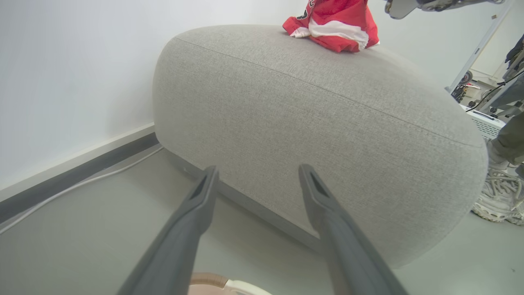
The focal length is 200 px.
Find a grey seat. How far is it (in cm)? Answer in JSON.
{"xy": [311, 123], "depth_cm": 25.8}
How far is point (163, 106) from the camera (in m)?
0.365
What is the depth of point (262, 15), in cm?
77.3
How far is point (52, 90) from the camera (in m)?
0.336
